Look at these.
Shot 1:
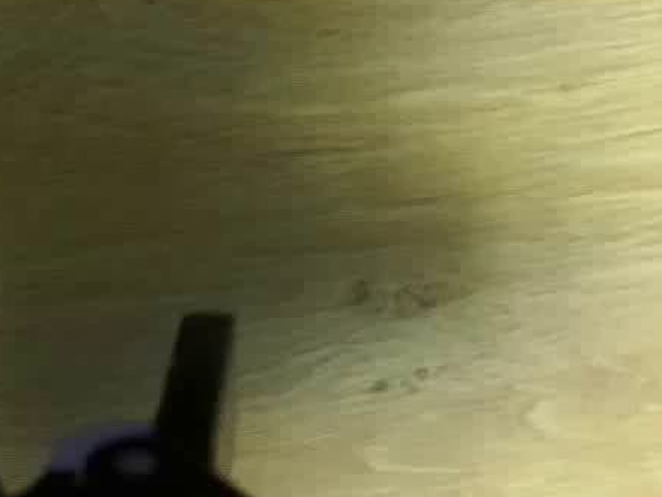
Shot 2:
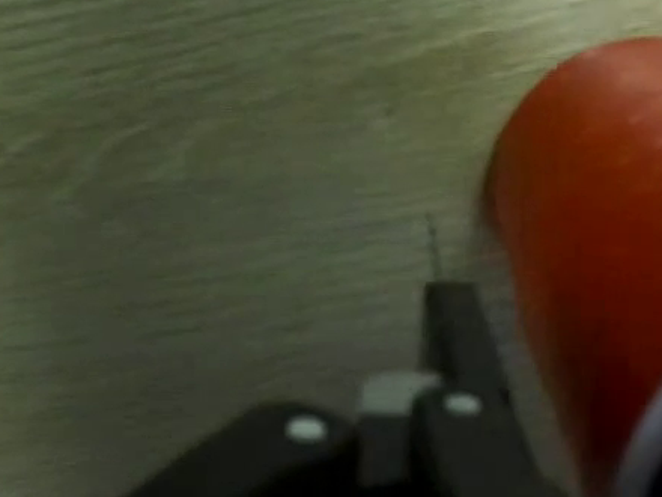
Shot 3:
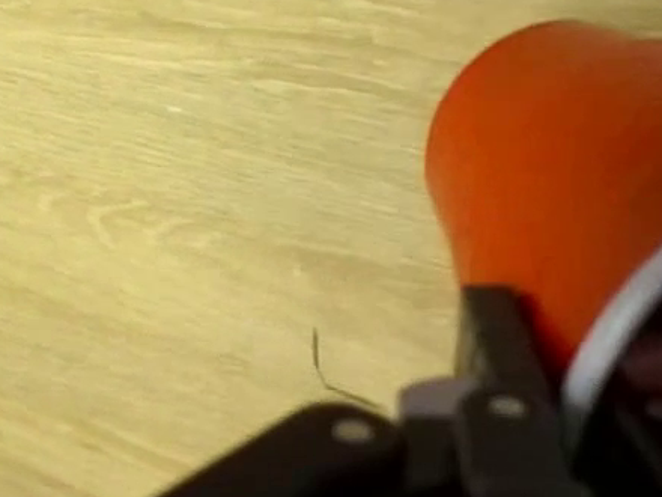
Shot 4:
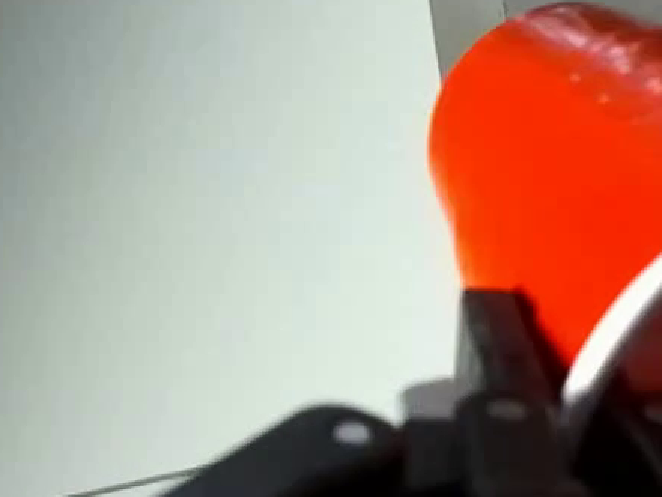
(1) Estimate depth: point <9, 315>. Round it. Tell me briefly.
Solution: Somewhere near 93 cm.
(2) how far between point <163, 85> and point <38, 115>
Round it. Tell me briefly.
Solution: Estimated: 13 cm.
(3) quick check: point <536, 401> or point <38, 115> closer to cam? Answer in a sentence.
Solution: Point <536, 401> is the nearer one.
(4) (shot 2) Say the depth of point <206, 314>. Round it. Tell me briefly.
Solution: Somewhere near 24 cm.
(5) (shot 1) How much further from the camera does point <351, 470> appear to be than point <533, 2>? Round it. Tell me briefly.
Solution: Just about 5 cm.
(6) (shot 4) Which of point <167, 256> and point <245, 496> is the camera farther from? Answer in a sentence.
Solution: It would be point <167, 256>.
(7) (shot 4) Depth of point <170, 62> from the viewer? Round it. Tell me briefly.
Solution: Maybe 99 cm.
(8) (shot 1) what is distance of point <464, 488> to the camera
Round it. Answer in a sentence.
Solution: It's 33 cm away.
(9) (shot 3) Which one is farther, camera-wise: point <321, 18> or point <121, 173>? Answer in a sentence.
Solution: Point <121, 173> is further away.
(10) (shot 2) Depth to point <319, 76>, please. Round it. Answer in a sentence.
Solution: The depth is 23 cm.
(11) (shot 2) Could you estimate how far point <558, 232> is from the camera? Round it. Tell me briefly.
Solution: Around 18 cm.
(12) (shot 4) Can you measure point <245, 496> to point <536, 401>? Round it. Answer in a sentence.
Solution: It's about 4 cm.
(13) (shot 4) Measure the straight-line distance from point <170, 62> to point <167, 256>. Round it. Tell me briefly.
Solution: Somewhere around 20 cm.
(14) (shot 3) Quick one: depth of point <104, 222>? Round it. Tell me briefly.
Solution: Approximately 45 cm.
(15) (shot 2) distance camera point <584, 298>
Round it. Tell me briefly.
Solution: About 16 cm from the camera.
